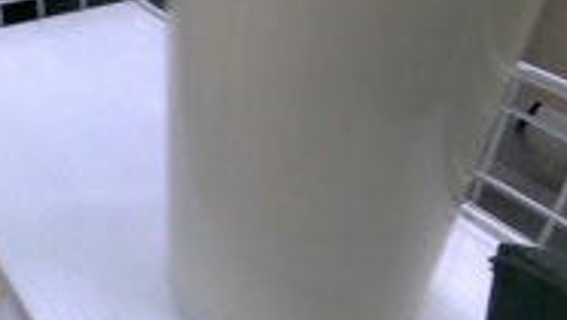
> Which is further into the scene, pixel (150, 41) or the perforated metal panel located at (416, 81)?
no perforated metal panel in this image
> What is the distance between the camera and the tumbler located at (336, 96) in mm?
approximately 136 mm
